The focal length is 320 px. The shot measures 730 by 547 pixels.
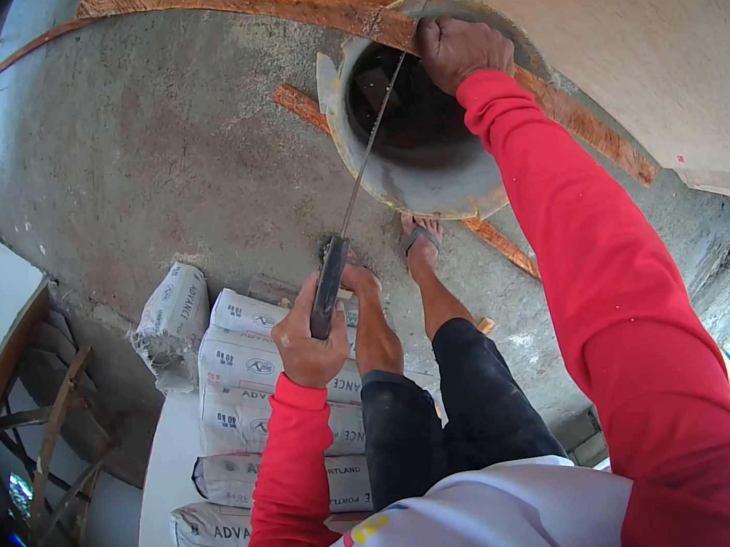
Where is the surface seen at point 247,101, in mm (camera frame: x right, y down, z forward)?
(-303, -408, 654)

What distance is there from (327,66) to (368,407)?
57.2 cm

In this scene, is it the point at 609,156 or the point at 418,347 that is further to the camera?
the point at 418,347

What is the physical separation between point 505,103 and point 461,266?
0.774m

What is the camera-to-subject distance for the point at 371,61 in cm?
55.4

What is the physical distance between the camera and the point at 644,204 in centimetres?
85.0

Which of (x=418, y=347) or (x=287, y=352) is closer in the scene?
(x=287, y=352)

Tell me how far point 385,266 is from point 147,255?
80.8cm

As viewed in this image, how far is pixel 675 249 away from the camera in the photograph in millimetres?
981

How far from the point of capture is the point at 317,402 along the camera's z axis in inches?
13.43

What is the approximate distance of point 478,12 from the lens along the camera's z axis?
0.900ft

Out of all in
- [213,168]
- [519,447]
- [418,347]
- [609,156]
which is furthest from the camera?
[418,347]

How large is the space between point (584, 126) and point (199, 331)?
0.978 metres

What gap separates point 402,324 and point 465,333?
20.33 inches

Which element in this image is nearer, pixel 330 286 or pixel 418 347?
pixel 330 286

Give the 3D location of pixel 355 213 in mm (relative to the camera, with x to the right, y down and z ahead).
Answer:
(-28, -163, 853)

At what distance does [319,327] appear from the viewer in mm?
321

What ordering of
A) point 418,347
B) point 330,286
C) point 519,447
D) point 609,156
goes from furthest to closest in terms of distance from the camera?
point 418,347
point 519,447
point 609,156
point 330,286

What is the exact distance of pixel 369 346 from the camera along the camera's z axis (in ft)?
2.347

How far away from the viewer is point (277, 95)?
63.6 centimetres

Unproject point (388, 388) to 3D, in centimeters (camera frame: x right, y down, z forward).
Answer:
(4.0, 22.3, 58.7)

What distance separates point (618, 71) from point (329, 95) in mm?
694

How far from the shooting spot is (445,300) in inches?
28.42
